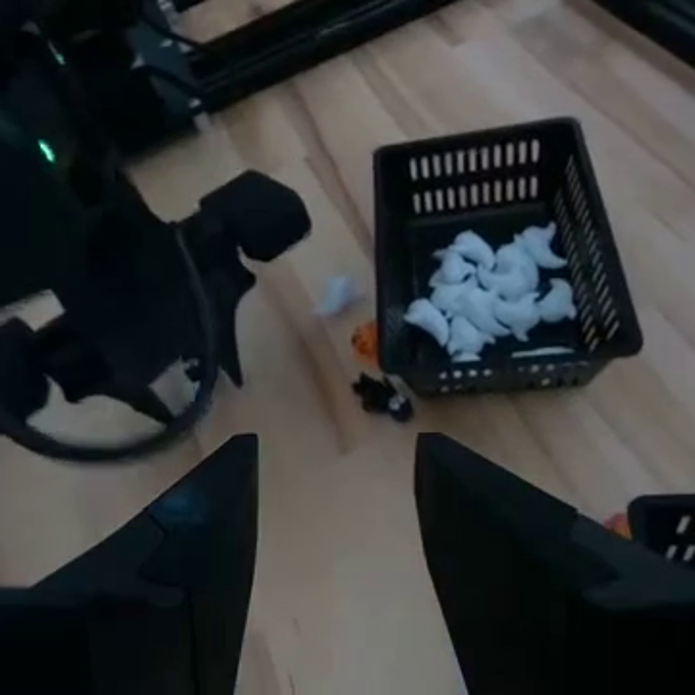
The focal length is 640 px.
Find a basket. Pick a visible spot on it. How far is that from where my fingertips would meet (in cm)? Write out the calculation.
Where the fingertips would meet: at (335, 456), depth ~ 10.9 cm
Basket: at (493, 182), depth ~ 37.8 cm
Ahead = object depth - fingertip depth = 37.8 - 10.9 = 26.9 cm
Right of the fingertips ~ 12.0 cm
Down from the fingertips ~ -11.8 cm
Distance = sqrt(ahead**2 + right**2 + down**2) = sqrt(26.9**2 + 12.0**2 + (-11.8)**2) = 31.7 cm
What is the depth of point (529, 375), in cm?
29.7
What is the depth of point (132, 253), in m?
0.24
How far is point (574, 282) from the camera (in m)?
0.34
